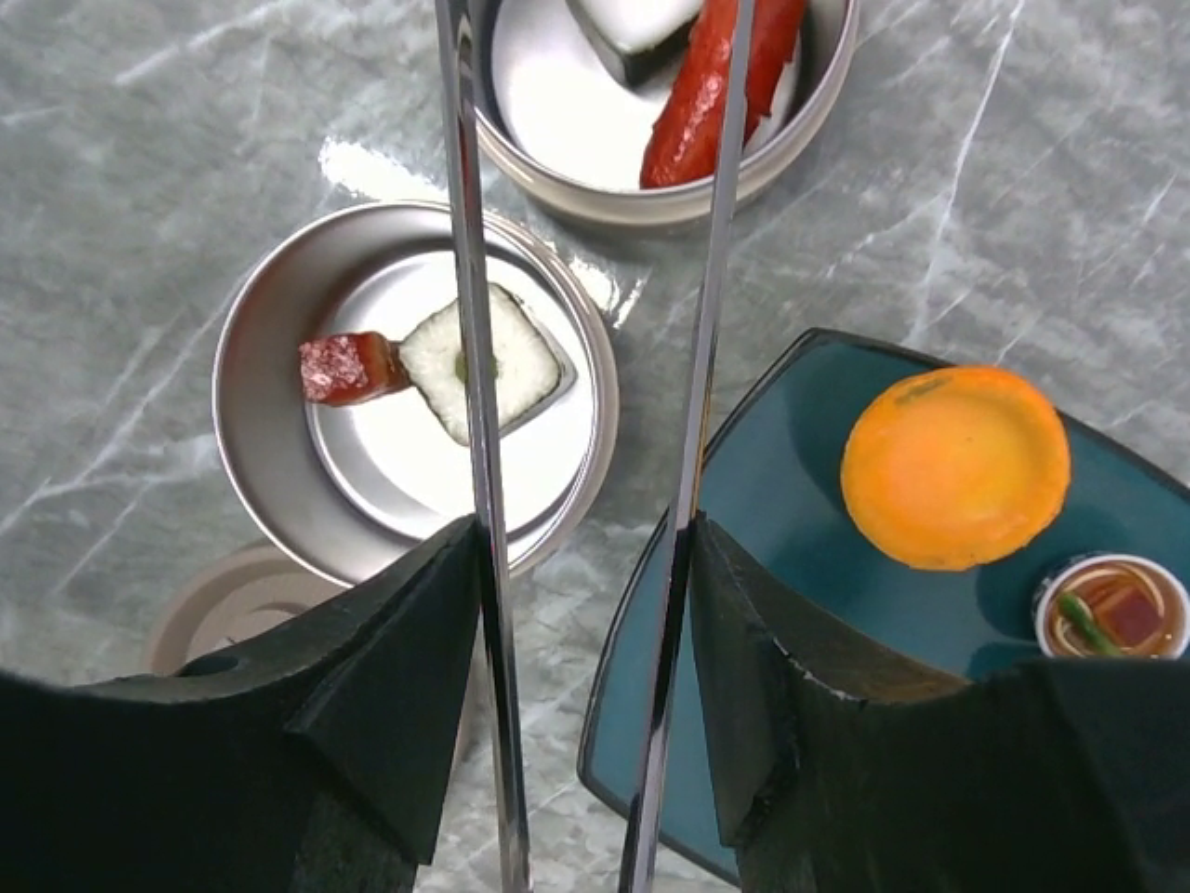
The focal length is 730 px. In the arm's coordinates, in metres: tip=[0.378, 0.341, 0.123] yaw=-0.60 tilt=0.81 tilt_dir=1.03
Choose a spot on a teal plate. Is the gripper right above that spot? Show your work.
Teal plate: at (781, 501)
Where the gripper would land: (617, 475)
Gap right in the picture ≈ 0.054 m
Gap up in the picture ≈ -0.006 m
Picture right, in the arm's axes = (cos(yaw), sin(yaw)) = (cos(-0.60), sin(-0.60)) = (0.825, -0.565)
Picture up, in the arm's axes = (-sin(yaw), cos(yaw)) = (0.565, 0.825)
Move = gap right × picture right + gap up × picture up = 0.054 × (0.825, -0.565) + (-0.006) × (0.565, 0.825) = (0.041, -0.035) m
New position = tip + move = (0.378, 0.341) + (0.041, -0.035) = (0.419, 0.306) m
Length of the move = √(0.041² + (-0.035)²) = 0.054 m
Lined up (within 0.02 m)? 0.054 ≥ 0.02, so no
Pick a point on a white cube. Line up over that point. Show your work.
White cube: at (527, 365)
Where the gripper would land: (617, 475)
Gap right in the picture ≈ -0.025 m
Gap up in the picture ≈ 0.037 m
Picture right, in the arm's axes = (cos(yaw), sin(yaw)) = (cos(-0.60), sin(-0.60)) = (0.825, -0.565)
Picture up, in the arm's axes = (-sin(yaw), cos(yaw)) = (0.565, 0.825)
Move = gap right × picture right + gap up × picture up = -0.025 × (0.825, -0.565) + 0.037 × (0.565, 0.825) = (0.000, 0.045) m
New position = tip + move = (0.378, 0.341) + (0.000, 0.045) = (0.378, 0.386) m
Length of the move = √(0.000² + 0.045²) = 0.045 m
Lined up already (within 0.02 m)? 0.045 ≥ 0.02, so no
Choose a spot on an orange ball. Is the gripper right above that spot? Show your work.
Orange ball: at (954, 466)
Where the gripper would land: (617, 475)
Gap right in the picture ≈ 0.100 m
Gap up in the picture ≈ 0.008 m
Picture right, in the arm's axes = (cos(yaw), sin(yaw)) = (cos(-0.60), sin(-0.60)) = (0.825, -0.565)
Picture up, in the arm's axes = (-sin(yaw), cos(yaw)) = (0.565, 0.825)
Move = gap right × picture right + gap up × picture up = 0.100 × (0.825, -0.565) + 0.008 × (0.565, 0.825) = (0.087, -0.050) m
New position = tip + move = (0.378, 0.341) + (0.087, -0.050) = (0.465, 0.291) m
Length of the move = √(0.087² + (-0.050)²) = 0.100 m
Lined up (within 0.02 m)? 0.100 ≥ 0.02, so no
